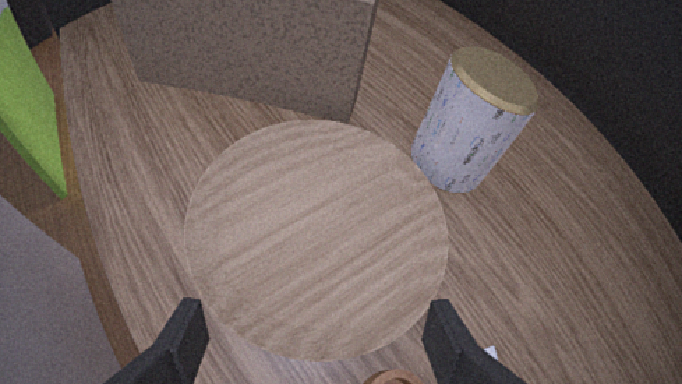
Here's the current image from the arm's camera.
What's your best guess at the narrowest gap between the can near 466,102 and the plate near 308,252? around 7 millimetres
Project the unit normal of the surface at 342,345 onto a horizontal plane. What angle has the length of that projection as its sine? around 30 degrees
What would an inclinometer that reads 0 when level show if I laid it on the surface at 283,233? around 0 degrees
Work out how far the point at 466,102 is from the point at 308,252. around 152 millimetres
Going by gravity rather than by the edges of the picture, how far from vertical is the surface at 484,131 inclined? around 0 degrees
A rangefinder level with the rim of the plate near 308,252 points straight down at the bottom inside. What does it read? around 13 millimetres
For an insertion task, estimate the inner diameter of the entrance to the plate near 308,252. around 194 millimetres
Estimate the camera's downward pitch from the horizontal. around 57 degrees
